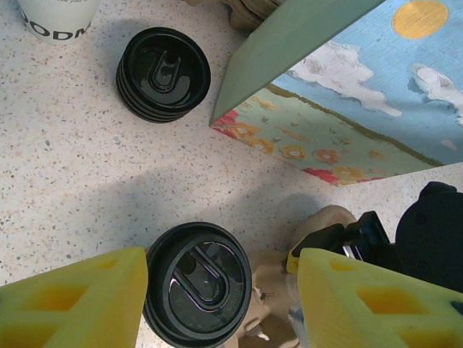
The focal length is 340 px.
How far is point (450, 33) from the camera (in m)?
0.203
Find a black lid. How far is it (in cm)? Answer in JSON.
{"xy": [163, 70], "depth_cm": 34.3}
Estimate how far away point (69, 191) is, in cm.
30.9
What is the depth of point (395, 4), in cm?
19.8
